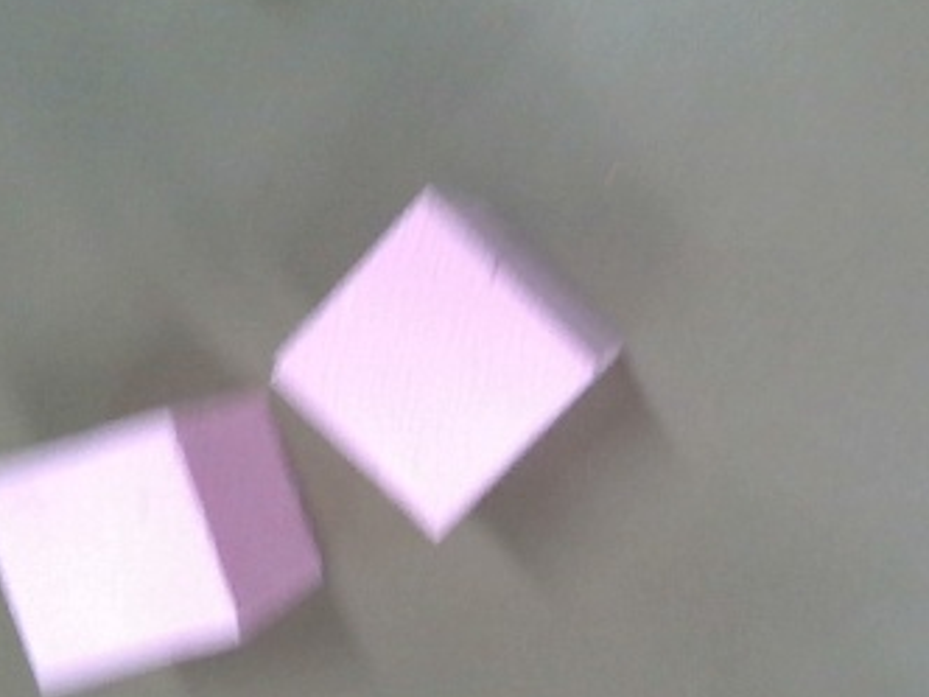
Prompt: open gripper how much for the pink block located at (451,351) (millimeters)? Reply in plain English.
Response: To grasp the pink block located at (451,351), the gripper must open about 61 millimeters.

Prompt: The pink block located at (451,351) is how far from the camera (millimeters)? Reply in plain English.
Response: The estimated depth of the pink block located at (451,351) from the camera is 269 millimeters.

